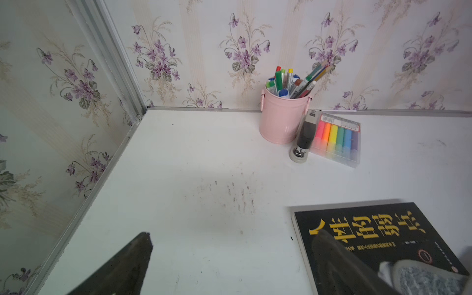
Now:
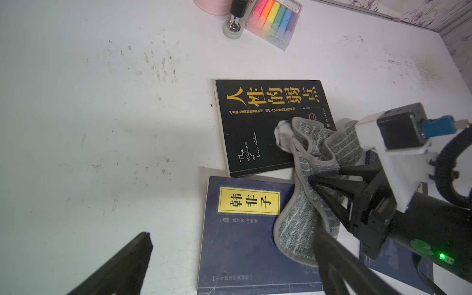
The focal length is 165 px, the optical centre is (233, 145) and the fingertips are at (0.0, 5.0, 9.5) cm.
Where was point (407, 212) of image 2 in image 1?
out of view
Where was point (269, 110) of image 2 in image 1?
[362, 247]
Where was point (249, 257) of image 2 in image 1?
out of view
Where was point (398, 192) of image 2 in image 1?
out of view
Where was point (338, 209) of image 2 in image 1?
out of view
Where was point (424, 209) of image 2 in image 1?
out of view
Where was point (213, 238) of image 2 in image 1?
out of view
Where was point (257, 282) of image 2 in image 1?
out of view
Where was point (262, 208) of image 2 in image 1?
out of view
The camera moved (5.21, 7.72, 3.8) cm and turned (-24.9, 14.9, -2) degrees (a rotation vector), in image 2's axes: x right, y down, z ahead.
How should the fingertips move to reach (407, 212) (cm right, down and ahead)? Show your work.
In image 1: out of view, so can't triangulate
Depth by eye: about 17.5 cm
Right of the camera: about 18.5 cm
Down from the camera: about 6.6 cm
From the fingertips = (right, down, depth) - fingertips = (18.5, 6.6, 17.5) - (0.0, 5.0, 9.5) = (18.5, 1.6, 8.0) cm
Would closing now pinch that exact spot? no
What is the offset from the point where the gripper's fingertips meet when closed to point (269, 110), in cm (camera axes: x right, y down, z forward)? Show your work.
In image 1: (362, 247)
Lens distortion: small, but non-square pixels can throw off triangulation
Depth by eye: about 28.3 cm
Right of the camera: about 6.1 cm
Down from the camera: about -5.6 cm
From the fingertips = (right, down, depth) - fingertips = (6.1, -5.6, 28.3) - (0.0, 5.0, 9.5) = (6.1, -10.6, 18.8) cm
Would closing now pinch that exact spot? no
